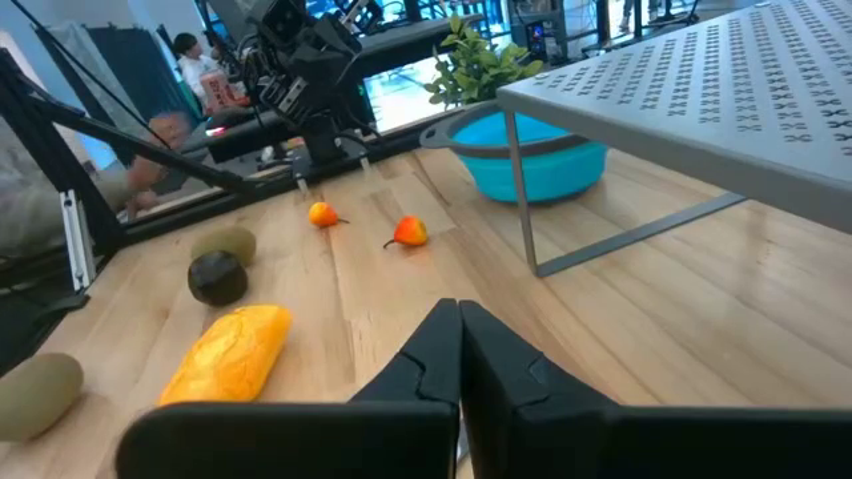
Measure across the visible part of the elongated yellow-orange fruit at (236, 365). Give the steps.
Actual size ≈ 5.5 cm
Opposite edges: (197, 340), (263, 382)
Size in the image = √((263 − 197)² + (382 − 340)²) = 78 px
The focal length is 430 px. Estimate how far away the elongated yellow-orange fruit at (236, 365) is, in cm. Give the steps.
Depth = focal length × actual size ÷ size in the image = 430 × 5.5 ÷ 78 = 30.3 cm
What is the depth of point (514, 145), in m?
0.299
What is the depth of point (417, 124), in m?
0.774
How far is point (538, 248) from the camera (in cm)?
39.2
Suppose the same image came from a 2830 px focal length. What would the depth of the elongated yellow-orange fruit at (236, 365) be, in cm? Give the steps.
Depth = focal length × actual size ÷ size in the image = 2830 × 5.5 ÷ 78 = 199.6 cm
